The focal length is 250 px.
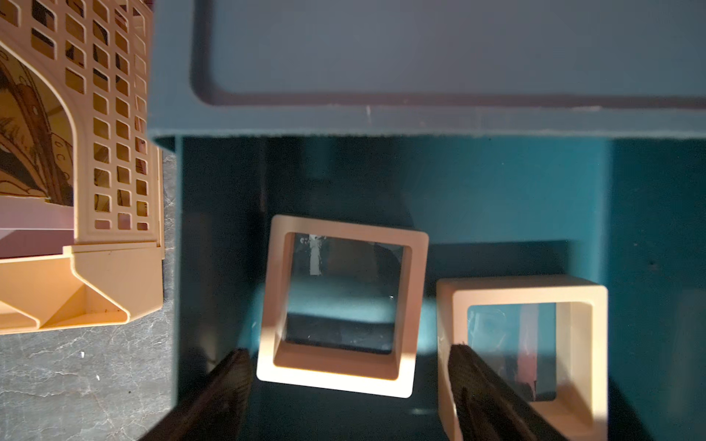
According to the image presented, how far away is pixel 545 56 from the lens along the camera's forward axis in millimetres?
62

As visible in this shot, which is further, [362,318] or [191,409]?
[362,318]

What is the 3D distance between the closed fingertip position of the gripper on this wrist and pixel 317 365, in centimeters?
2.5

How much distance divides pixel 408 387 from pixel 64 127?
0.995 ft

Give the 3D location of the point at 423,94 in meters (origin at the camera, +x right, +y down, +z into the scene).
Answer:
(0.018, -0.029, 0.061)

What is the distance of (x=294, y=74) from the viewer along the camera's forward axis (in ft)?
0.201

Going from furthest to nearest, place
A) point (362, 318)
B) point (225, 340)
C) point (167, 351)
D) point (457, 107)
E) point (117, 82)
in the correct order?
point (167, 351), point (117, 82), point (362, 318), point (225, 340), point (457, 107)

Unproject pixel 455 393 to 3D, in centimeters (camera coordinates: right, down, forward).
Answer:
(3.9, 6.0, 9.1)

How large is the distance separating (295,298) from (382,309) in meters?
0.044

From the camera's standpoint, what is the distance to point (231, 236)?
0.096 meters

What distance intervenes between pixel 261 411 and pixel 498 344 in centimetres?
12.6

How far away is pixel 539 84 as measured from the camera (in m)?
0.062

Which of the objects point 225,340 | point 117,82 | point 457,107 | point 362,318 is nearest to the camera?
point 457,107

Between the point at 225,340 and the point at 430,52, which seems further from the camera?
the point at 225,340

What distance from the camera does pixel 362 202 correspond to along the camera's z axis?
12.6 centimetres

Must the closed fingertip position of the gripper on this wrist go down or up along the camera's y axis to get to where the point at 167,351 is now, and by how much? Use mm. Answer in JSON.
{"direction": "down", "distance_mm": 86}

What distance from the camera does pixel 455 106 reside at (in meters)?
0.060

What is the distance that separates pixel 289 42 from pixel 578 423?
18.4cm

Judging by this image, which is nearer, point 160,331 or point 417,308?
point 417,308

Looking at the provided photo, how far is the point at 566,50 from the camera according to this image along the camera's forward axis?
0.205 feet

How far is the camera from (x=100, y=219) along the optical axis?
209 millimetres

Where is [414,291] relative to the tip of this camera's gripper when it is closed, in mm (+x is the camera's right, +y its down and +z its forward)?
(28, -21, 13)

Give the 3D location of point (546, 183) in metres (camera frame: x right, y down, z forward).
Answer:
(0.101, -0.017, 0.126)

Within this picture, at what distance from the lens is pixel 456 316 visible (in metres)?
0.108

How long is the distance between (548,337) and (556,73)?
0.399 feet

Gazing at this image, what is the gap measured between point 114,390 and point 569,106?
0.424 metres

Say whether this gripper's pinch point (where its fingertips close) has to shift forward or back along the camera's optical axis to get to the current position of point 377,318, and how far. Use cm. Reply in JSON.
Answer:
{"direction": "forward", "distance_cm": 2.9}
